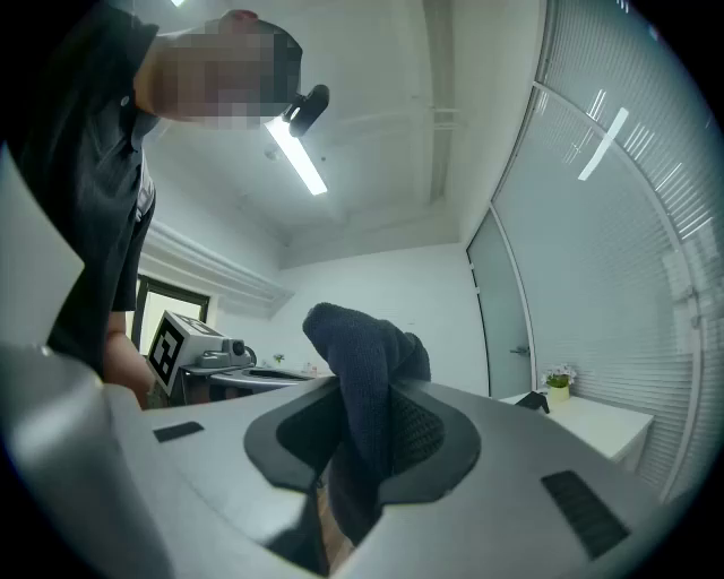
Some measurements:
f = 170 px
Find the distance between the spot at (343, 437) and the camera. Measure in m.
roughly 0.086 m
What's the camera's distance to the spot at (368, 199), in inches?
roughly 104.4 in
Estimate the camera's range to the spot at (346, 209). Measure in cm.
roughly 283.1 cm
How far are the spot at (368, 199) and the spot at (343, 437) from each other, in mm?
roughly 3025 mm
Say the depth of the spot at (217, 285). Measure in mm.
roughly 1854 mm
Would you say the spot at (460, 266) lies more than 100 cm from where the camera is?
yes
